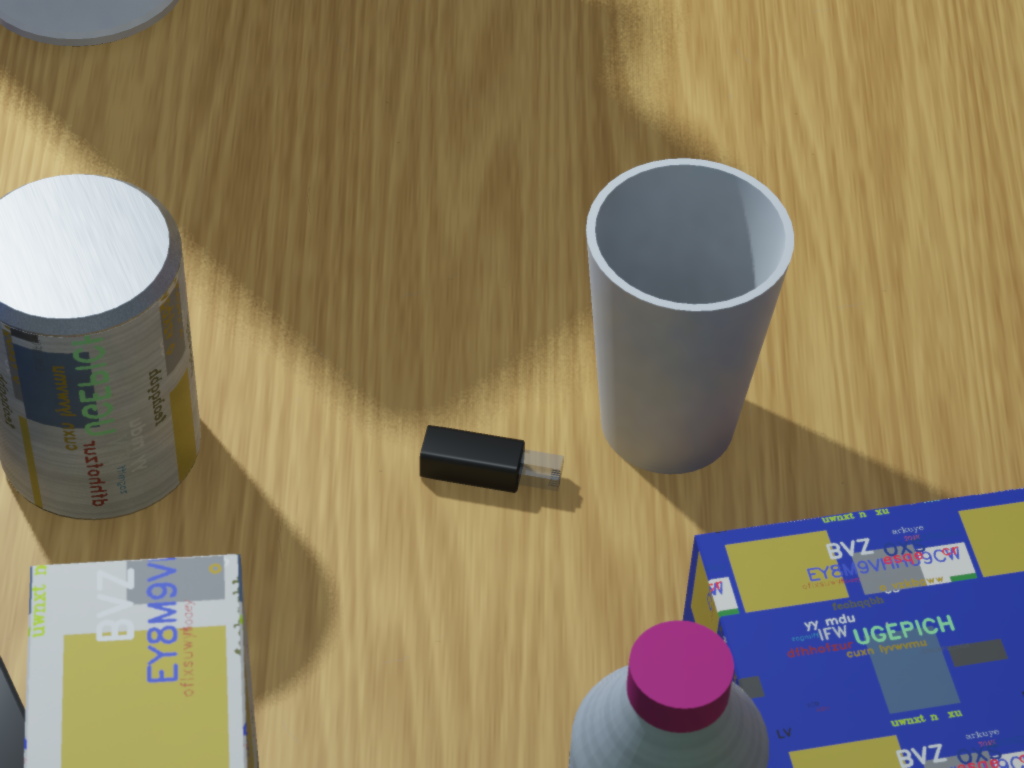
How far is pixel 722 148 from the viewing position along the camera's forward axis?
3.497ft

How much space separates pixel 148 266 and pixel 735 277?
215 millimetres

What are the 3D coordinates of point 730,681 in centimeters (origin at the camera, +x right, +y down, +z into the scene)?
(6.2, 8.5, 73.5)

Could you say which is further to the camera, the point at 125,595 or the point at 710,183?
the point at 710,183

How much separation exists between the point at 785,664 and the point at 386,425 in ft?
0.660

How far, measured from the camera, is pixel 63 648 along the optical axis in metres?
0.708

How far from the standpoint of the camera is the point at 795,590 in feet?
2.817

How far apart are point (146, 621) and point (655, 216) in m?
0.291

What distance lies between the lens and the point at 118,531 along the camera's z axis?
93.3 centimetres

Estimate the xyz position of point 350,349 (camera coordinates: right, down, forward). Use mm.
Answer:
(-62, -13, 991)

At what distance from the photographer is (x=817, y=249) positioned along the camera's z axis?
3.384 ft

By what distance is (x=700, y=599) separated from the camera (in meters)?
0.877

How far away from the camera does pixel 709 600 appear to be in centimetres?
86.3

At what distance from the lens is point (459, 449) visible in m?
0.943

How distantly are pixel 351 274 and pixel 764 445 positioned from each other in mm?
178

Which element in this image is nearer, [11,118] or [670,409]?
[670,409]
